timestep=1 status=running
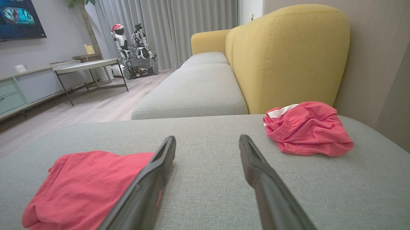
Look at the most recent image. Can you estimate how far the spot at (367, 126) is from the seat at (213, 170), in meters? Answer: 0.46 metres.
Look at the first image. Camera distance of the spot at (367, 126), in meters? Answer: 0.42 metres.
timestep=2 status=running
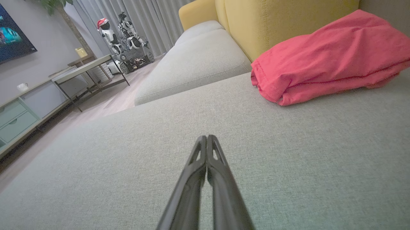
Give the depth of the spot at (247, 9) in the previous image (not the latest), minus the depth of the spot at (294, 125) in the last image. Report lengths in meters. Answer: 2.00 metres.
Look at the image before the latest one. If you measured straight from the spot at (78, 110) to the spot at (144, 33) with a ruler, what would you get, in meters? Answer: 2.15 metres.
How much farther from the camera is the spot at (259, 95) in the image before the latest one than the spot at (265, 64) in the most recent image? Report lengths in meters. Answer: 0.31 metres.
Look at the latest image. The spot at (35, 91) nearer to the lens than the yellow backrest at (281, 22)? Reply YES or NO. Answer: NO.
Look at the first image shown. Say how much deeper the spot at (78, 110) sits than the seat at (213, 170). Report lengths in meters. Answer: 1.54 metres.
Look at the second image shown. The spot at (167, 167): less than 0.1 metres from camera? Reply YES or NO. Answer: NO.
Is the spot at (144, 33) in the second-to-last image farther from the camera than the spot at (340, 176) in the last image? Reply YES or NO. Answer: YES.
